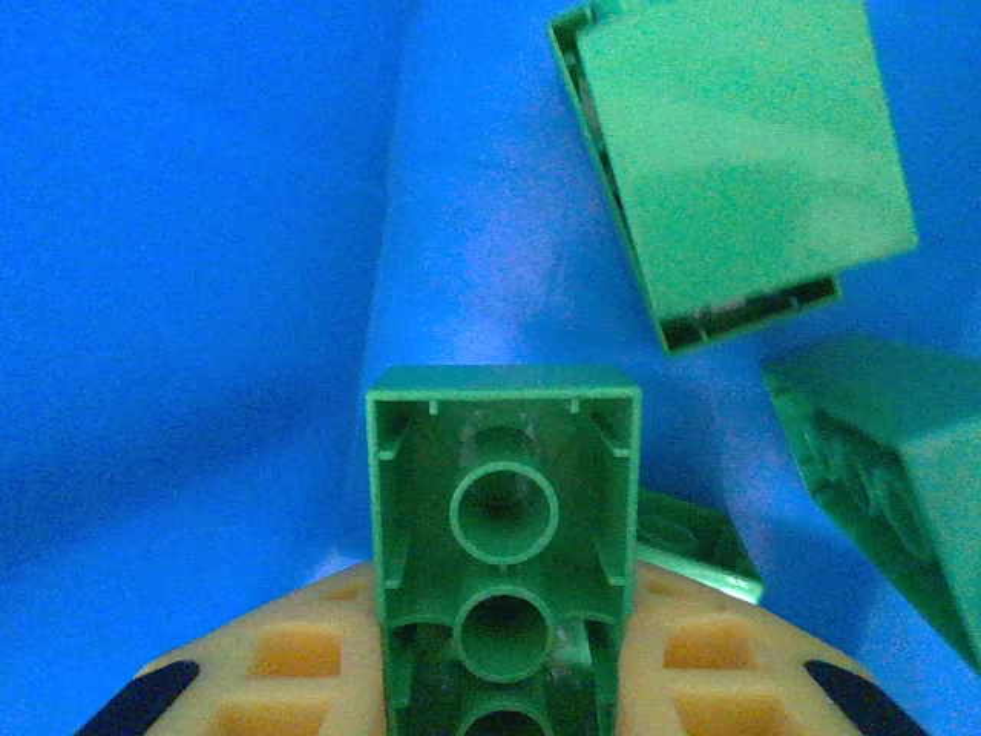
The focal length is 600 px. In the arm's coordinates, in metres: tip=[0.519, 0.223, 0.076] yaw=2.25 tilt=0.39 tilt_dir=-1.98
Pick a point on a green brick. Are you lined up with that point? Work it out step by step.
Green brick: pixel (505, 522)
Going straight down, the gripper lands at: (499, 595)
Offset right in the picture ≈ 0.003 m
Offset up in the picture ≈ 0.016 m
Picture right, in the arm's axes = (cos(yaw), sin(yaw)) = (cos(2.25), sin(2.25)) = (-0.628, 0.778)
Picture up, in the arm's axes = (-sin(yaw), cos(yaw)) = (-0.778, -0.628)
Move = offset right · picture right + offset up · picture up = 0.003 · (-0.628, 0.778) + 0.016 · (-0.778, -0.628) = (-0.014, -0.008) m
Goal = tip + move = (0.519, 0.223) + (-0.014, -0.008) = (0.505, 0.215) m
Distance to move = √((-0.014)² + (-0.008)²) = 0.016 m
Lined up (within 0.02 m)? 0.016 < 0.02, so yes
